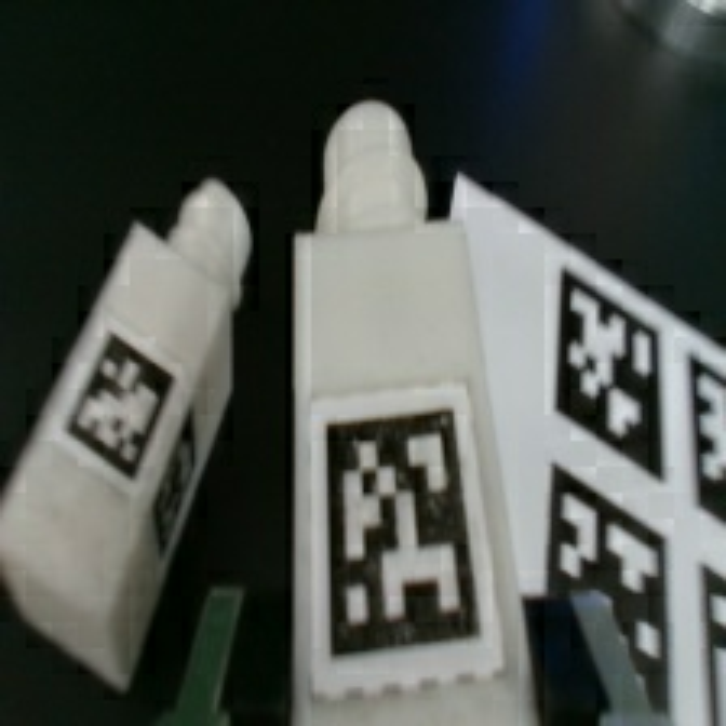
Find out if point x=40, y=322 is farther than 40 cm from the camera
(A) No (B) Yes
(A) No

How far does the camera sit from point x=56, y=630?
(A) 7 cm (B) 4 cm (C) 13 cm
(C) 13 cm

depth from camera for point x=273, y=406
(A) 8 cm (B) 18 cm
(B) 18 cm

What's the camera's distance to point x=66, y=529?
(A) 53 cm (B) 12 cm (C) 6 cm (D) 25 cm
(B) 12 cm

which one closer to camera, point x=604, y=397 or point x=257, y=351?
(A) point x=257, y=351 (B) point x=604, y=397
(A) point x=257, y=351

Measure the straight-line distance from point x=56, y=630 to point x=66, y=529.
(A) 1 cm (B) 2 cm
(B) 2 cm

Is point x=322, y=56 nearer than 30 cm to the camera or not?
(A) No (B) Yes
(B) Yes

